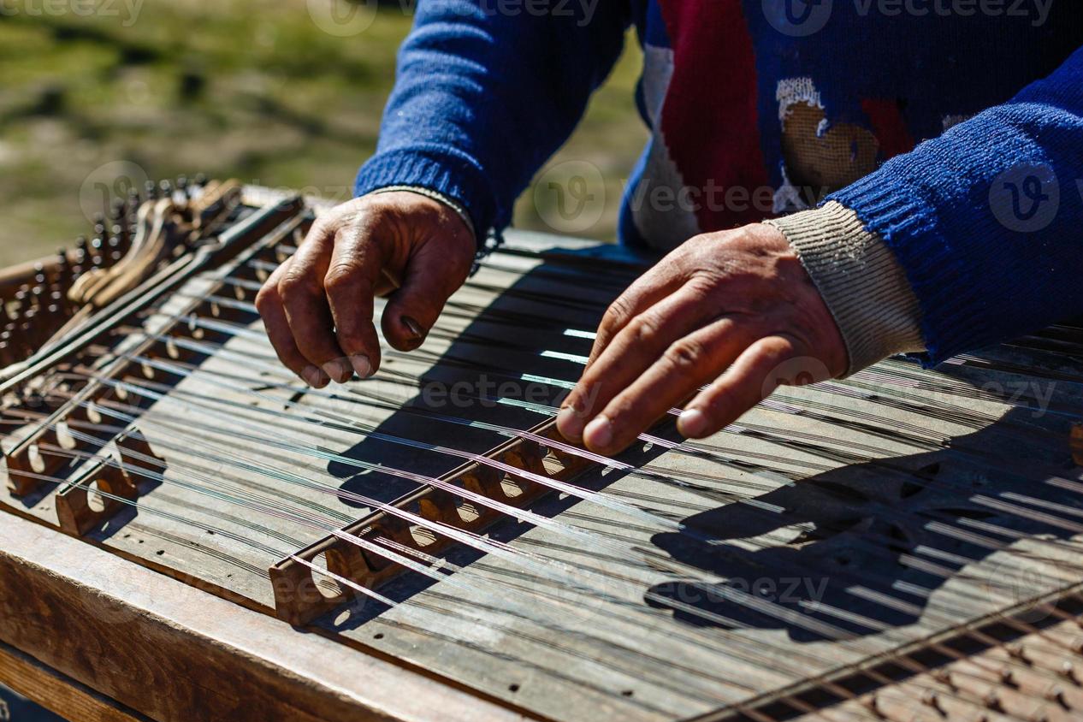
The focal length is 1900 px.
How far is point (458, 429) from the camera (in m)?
1.043
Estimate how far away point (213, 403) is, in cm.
113.2
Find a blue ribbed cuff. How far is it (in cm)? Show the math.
Location: (441, 181)
Endpoints: (372, 157), (510, 213)
Size in pixels = sqrt((510 - 372)**2 + (213 - 157)**2) = 149 px
True size ~ 9.3 cm
Depth = focal length * true size / size in pixels = 1900 * 9.3 / 149 = 118.6 cm
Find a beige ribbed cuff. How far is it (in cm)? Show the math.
Location: (856, 283)
Endpoints: (808, 210), (901, 351)
Size in pixels = sqrt((901 - 808)**2 + (351 - 210)**2) = 169 px
True size ~ 8.3 cm
Depth = focal length * true size / size in pixels = 1900 * 8.3 / 169 = 93.3 cm
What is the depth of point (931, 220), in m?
0.943
